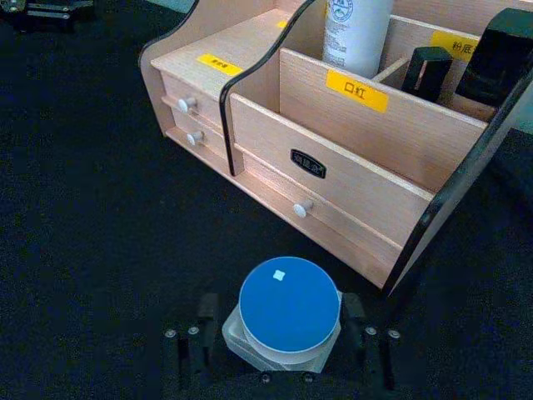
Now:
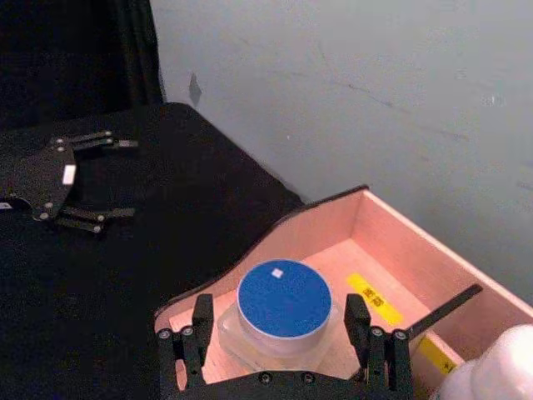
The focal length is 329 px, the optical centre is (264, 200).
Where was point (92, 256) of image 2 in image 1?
[60, 94]
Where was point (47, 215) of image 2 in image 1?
[15, 8]
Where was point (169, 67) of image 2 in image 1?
out of view
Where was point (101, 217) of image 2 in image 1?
[65, 9]
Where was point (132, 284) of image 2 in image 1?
[107, 102]
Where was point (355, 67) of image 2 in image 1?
out of view
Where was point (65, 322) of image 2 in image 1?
[60, 132]
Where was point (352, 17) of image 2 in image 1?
out of view
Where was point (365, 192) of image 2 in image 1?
out of view
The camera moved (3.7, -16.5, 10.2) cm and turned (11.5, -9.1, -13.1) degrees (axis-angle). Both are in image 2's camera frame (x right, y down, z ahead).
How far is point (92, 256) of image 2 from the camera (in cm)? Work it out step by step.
Same point in image 1: (60, 94)
Lens distortion: small
Corrected for the turn = (60, 94) rotated by (-11.5, 9.1, 13.1) degrees = (152, 136)
Shift in y = 136 - 256 = -120 px
Pixels from centre = 136 - 200 = -64 px
Depth = (focal length * move down - pixels from centre * move ahead) / shift = (329 * (-16.5) - (-64) * 10.2) / (-120) = (-5428.5 - (-652.8)) / (-120) = -4775.7 / (-120) = 39.8 cm
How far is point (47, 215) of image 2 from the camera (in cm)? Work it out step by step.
Same point in image 1: (15, 8)
Lens distortion: small
Corrected for the turn = (15, 8) rotated by (-11.5, 9.1, 13.1) degrees = (140, 64)
Shift in y = 64 - 215 = -151 px
Pixels from centre = 64 - 200 = -136 px
Depth = (focal length * move down - pixels from centre * move ahead) / shift = (329 * (-16.5) - (-136) * 10.2) / (-151) = (-5428.5 - (-1387.2)) / (-151) = -4041.3 / (-151) = 26.8 cm
